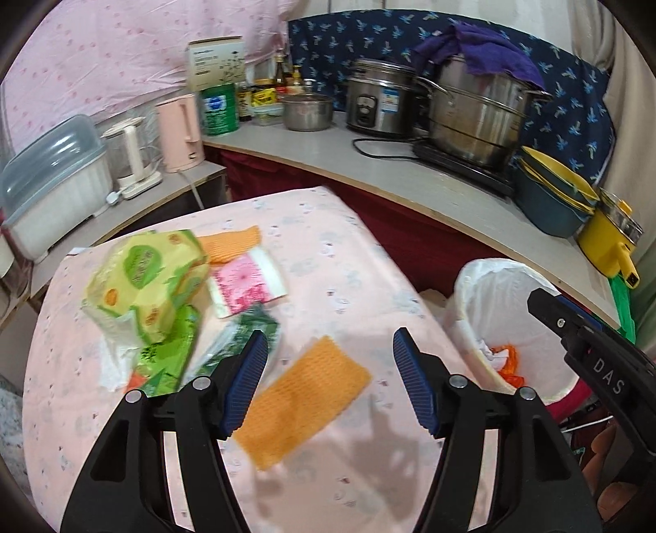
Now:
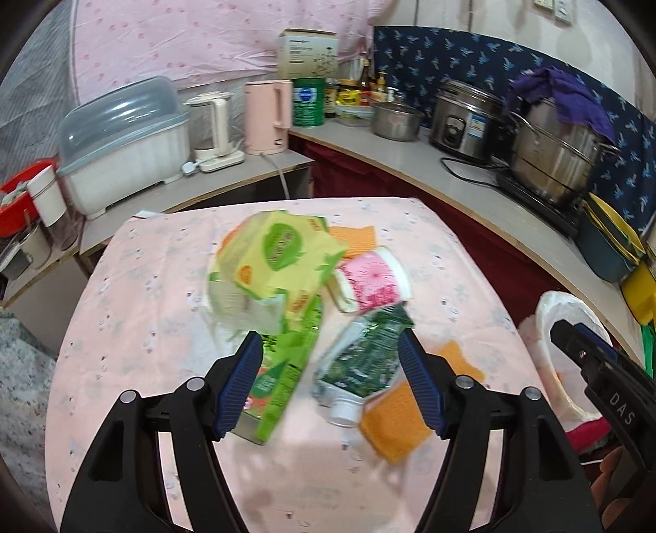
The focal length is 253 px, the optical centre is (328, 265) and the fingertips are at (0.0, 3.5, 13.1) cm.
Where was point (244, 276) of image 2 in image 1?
[111, 298]
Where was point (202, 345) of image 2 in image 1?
[105, 363]
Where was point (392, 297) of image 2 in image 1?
[262, 296]
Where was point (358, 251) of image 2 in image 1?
[237, 254]
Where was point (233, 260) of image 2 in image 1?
[100, 287]
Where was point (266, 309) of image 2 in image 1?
[126, 325]
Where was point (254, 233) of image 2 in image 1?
[116, 259]
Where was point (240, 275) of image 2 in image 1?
[106, 298]
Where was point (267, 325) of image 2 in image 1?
[135, 339]
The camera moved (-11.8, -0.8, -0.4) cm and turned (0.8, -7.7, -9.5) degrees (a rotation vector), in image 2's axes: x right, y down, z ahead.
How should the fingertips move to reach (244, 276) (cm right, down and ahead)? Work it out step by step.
In image 1: (111, 298)
Lens distortion: too large to triangulate
Depth by eye: about 20.5 cm
Right of the camera: about -7.1 cm
Down from the camera: about 0.9 cm
Offset = (right, down, depth) - fingertips = (-7.1, 0.9, 20.5) - (0.0, 3.5, 13.1) = (-7.1, -2.6, 7.4) cm
Would the fingertips close on that exact spot? no
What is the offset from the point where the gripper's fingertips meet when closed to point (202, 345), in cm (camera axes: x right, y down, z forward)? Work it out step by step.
In image 1: (105, 363)
Lens distortion: too large to triangulate
Depth by eye: about 25.0 cm
Right of the camera: about -14.3 cm
Down from the camera: about 9.0 cm
Offset = (right, down, depth) - fingertips = (-14.3, 9.0, 25.0) - (0.0, 3.5, 13.1) = (-14.3, 5.5, 11.9) cm
Would the fingertips close on that exact spot? no
